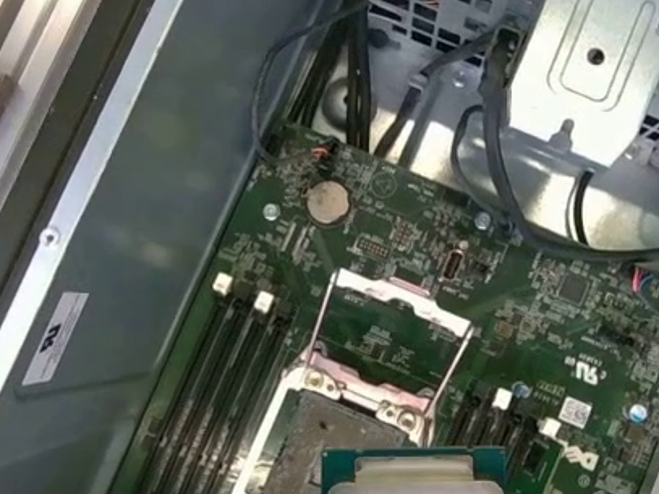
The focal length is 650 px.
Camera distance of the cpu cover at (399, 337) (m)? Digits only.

0.299

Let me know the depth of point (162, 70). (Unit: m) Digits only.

0.175

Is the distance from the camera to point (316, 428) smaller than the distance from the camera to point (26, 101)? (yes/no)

yes

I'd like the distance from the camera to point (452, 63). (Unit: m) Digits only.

0.319

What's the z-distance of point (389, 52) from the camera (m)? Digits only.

0.332

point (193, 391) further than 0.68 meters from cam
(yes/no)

no

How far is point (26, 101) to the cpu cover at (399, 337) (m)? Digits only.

0.232

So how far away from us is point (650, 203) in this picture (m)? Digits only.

0.310

